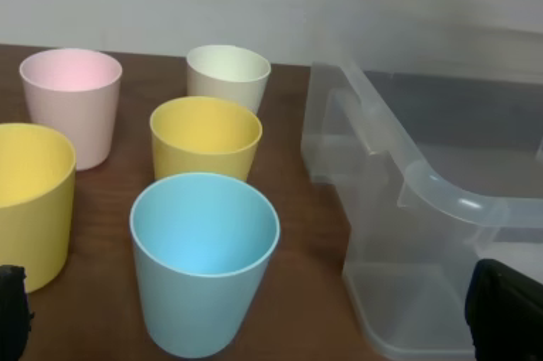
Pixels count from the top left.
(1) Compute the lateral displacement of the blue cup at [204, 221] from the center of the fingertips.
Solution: 2.0 centimeters to the left
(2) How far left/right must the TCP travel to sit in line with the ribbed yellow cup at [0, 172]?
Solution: 15.0 centimeters to the left
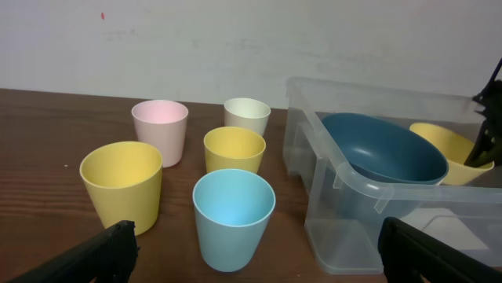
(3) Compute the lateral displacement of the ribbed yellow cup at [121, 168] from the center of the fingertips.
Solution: 15.2 centimeters to the left
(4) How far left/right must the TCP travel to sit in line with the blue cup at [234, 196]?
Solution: 2.0 centimeters to the left
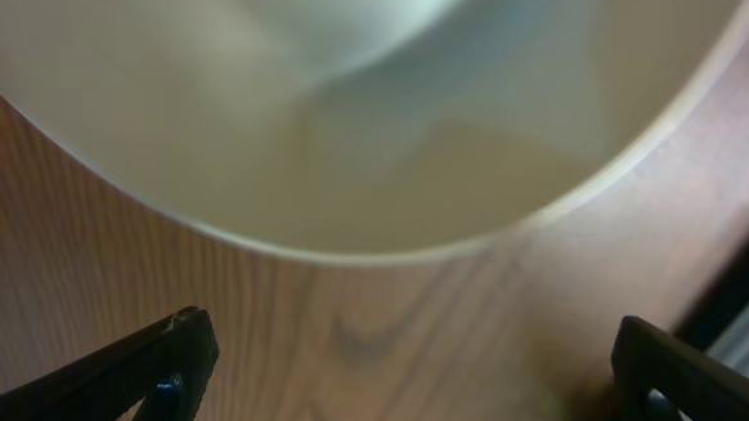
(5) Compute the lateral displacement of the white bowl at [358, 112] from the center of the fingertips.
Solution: 1.9 centimeters to the left
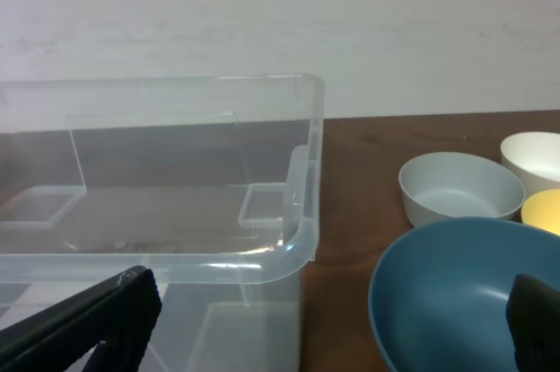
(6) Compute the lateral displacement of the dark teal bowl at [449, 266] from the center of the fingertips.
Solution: 9.5 centimeters to the right
